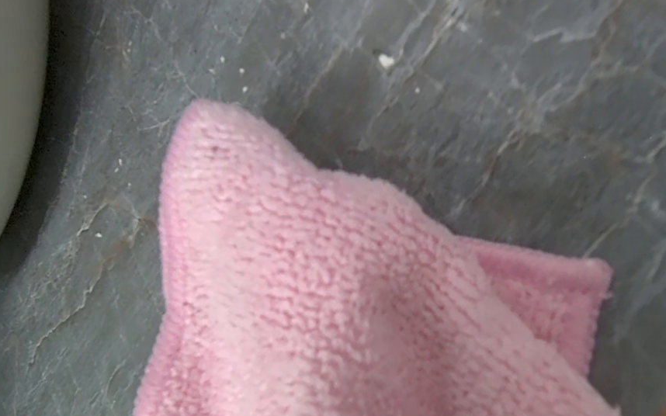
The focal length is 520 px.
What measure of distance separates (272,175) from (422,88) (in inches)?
1.54

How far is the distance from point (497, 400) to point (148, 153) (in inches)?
5.83

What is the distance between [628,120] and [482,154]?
30mm

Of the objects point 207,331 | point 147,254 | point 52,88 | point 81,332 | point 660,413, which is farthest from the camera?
point 52,88

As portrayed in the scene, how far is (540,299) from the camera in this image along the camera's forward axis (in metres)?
0.094

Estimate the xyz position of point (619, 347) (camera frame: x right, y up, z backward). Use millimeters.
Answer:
(53, -24, -86)

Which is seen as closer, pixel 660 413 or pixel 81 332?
pixel 660 413

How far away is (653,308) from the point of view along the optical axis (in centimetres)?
8.3

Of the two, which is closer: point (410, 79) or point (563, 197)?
point (563, 197)

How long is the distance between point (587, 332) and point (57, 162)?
21.7 cm

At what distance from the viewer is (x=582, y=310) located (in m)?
0.090

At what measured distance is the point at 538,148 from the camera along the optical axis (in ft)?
0.332

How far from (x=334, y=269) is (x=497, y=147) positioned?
0.042 meters

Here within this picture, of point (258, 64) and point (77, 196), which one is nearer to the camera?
point (258, 64)

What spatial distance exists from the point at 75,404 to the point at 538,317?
0.194m

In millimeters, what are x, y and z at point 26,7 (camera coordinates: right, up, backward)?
(-100, 61, -208)

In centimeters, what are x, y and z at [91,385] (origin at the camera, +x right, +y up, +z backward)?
(-8.9, -6.4, -21.1)

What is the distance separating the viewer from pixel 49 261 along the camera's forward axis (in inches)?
9.37

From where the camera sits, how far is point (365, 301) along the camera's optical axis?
0.309 feet

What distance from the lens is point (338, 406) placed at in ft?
0.293

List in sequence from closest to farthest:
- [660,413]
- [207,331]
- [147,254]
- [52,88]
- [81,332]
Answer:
[660,413]
[207,331]
[147,254]
[81,332]
[52,88]

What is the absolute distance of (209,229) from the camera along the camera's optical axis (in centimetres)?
11.6

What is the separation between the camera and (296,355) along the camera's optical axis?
9.6cm
